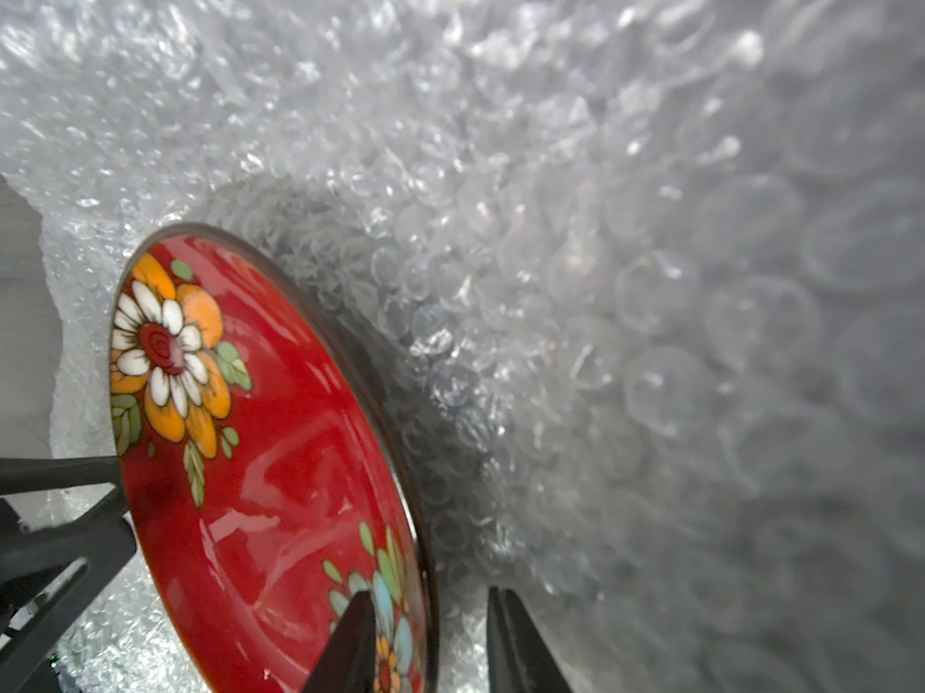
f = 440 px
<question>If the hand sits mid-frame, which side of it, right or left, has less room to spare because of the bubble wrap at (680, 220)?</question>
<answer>right</answer>
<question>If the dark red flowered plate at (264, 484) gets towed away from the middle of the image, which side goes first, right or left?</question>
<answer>left</answer>
